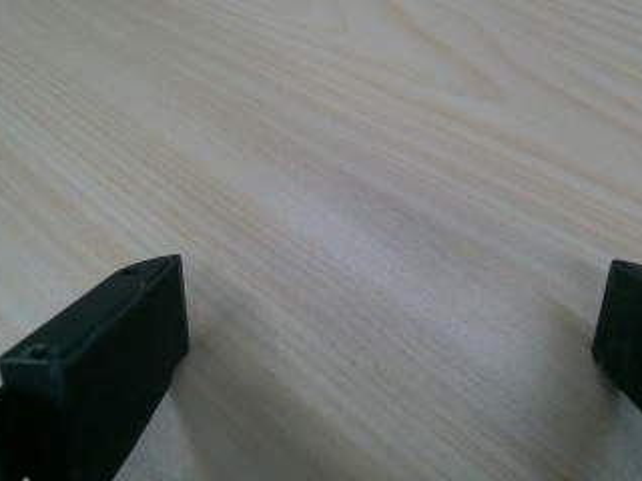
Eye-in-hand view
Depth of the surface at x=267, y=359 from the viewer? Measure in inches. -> Roughly 3.8 inches from the viewpoint.
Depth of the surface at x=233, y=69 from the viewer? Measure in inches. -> Roughly 5.5 inches from the viewpoint.
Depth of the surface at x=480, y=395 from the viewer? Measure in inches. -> Roughly 3.6 inches from the viewpoint.
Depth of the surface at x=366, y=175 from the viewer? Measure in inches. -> Roughly 4.7 inches from the viewpoint.
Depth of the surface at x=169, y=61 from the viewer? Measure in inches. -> Roughly 5.7 inches from the viewpoint.
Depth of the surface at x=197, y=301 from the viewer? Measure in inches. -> Roughly 4.1 inches from the viewpoint.
